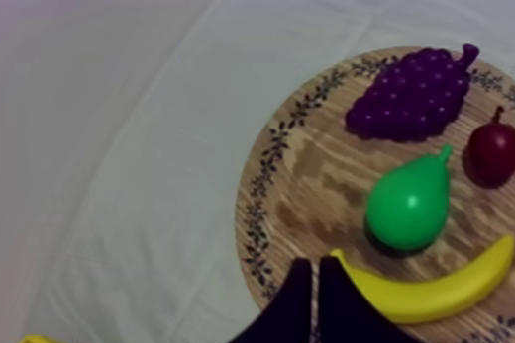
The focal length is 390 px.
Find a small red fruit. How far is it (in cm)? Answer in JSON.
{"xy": [495, 146], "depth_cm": 28.7}
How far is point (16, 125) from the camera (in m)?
0.348
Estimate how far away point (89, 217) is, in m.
0.452
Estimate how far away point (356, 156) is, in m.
0.368
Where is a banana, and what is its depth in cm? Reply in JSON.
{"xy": [424, 300], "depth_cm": 27.5}
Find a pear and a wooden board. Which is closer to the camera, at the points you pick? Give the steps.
Pear: pixel (408, 201), depth ≈ 28.0 cm
Wooden board: pixel (313, 169), depth ≈ 37.5 cm
Comparison: 28.0 < 37.5
Closer to the camera: pear
